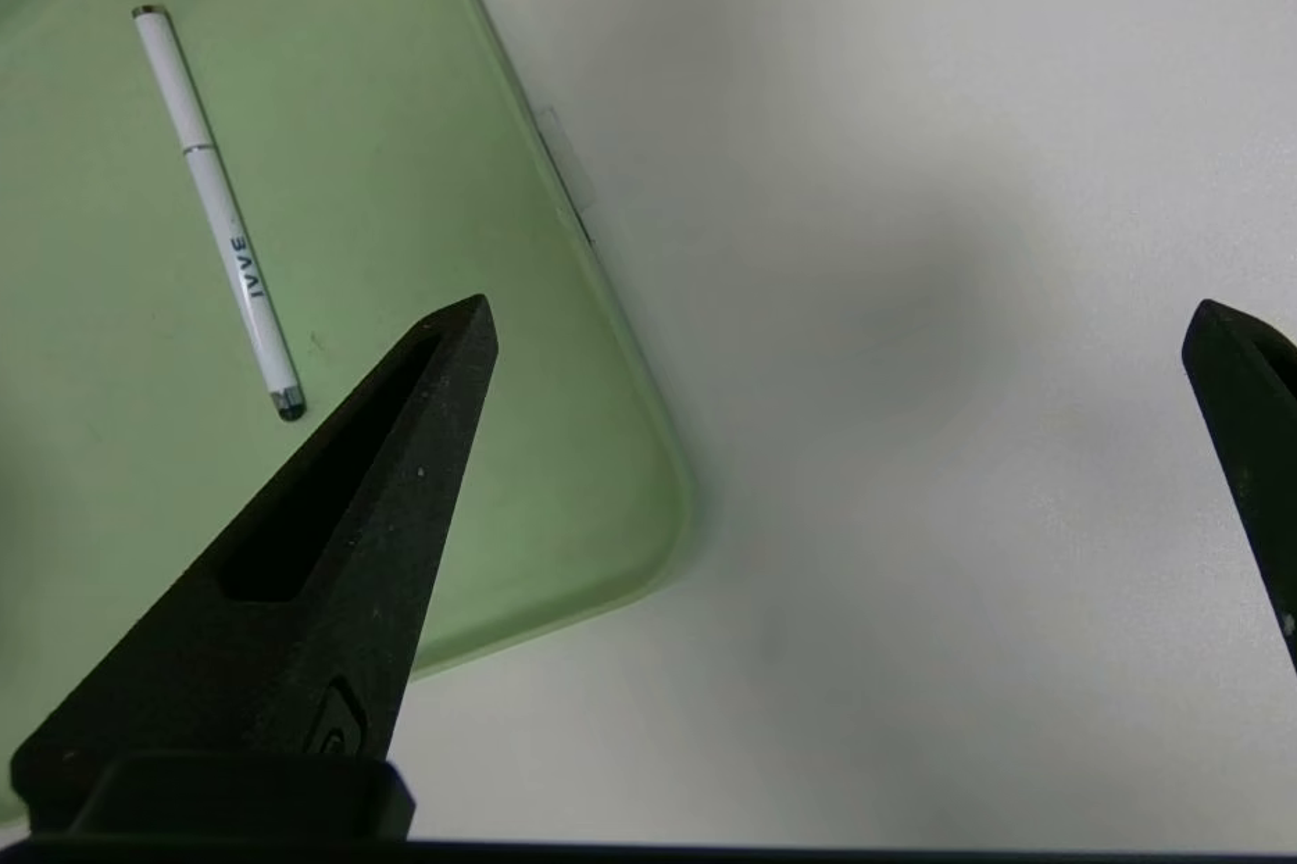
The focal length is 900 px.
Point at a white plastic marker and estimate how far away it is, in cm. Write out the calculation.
Location: (149, 14)
Edges: (146, 6), (295, 417)
Size in the image = √((295 − 146)² + (417 − 6)²) = 437 px
True size ≈ 13.9 cm
Depth = focal length × true size / size in the image = 900 × 13.9 / 437 = 28.6 cm
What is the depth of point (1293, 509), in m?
0.089
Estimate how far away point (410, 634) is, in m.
0.090
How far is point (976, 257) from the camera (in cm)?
23.2
